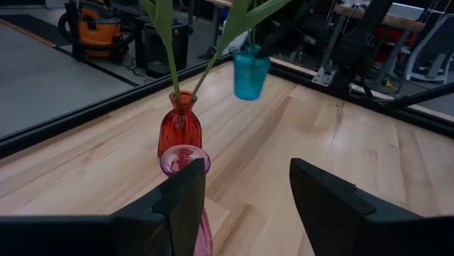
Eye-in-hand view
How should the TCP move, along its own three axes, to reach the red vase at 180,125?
Left 77 mm, down 47 mm and forward 204 mm

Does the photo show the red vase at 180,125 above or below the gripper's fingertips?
Above

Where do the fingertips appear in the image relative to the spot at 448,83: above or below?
Below

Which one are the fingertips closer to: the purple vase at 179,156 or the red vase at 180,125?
The purple vase

